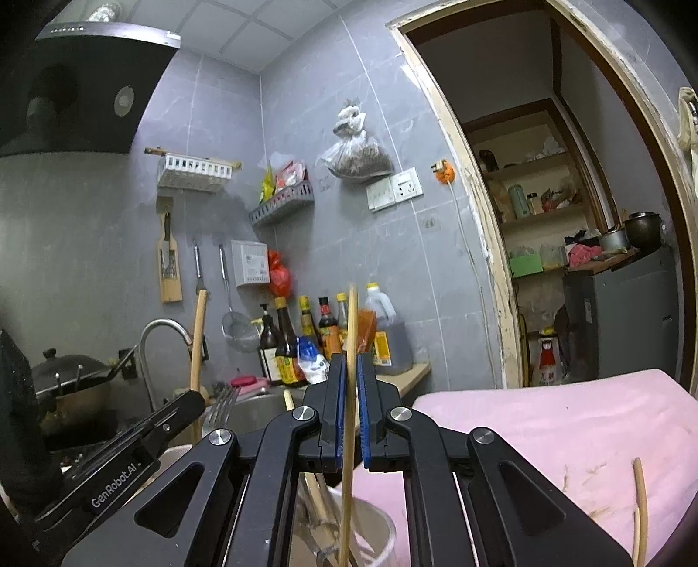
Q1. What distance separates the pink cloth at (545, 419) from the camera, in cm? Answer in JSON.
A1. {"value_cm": 24.8}

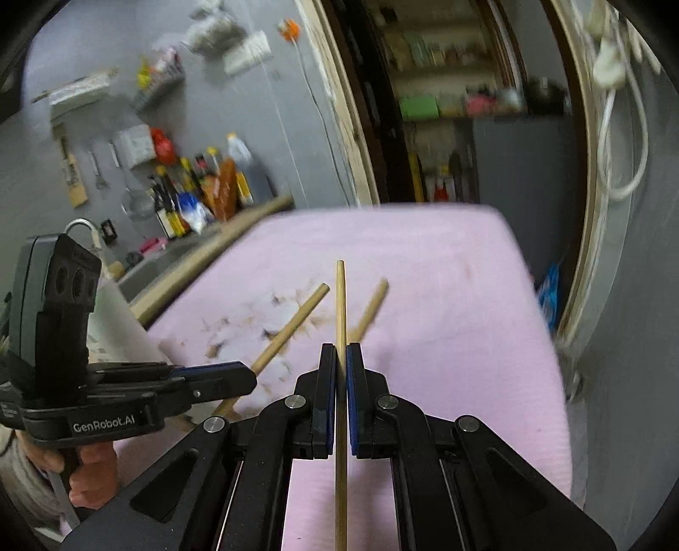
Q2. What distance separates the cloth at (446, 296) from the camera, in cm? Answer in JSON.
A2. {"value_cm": 21.6}

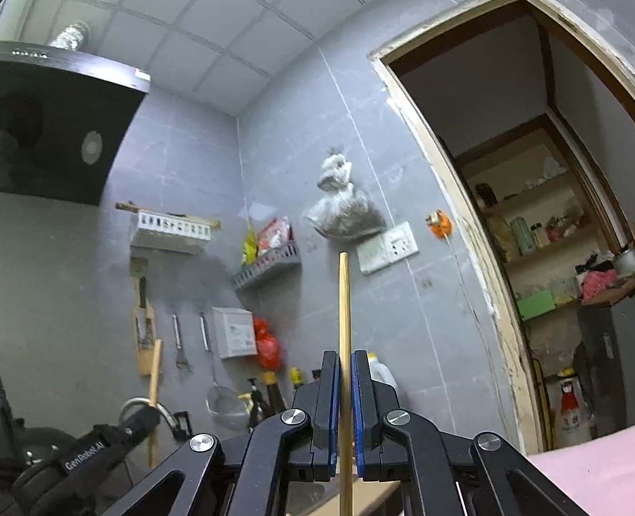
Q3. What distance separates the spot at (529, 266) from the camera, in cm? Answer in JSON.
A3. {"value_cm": 153.8}

